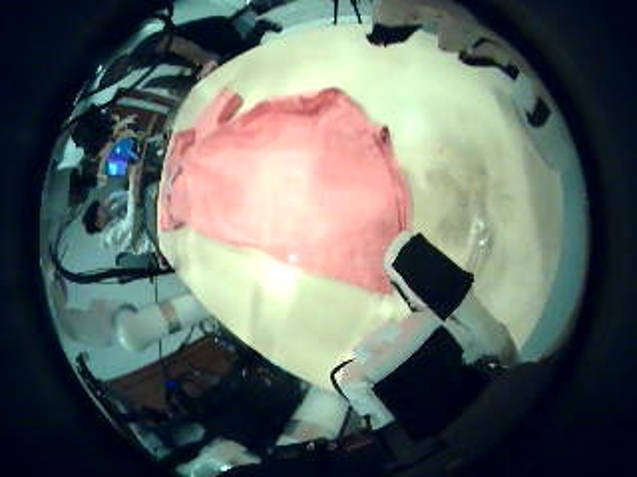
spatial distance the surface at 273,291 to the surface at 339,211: 16.1 centimeters
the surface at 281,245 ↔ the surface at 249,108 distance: 27.3 centimeters
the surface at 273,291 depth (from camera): 22.7 centimeters
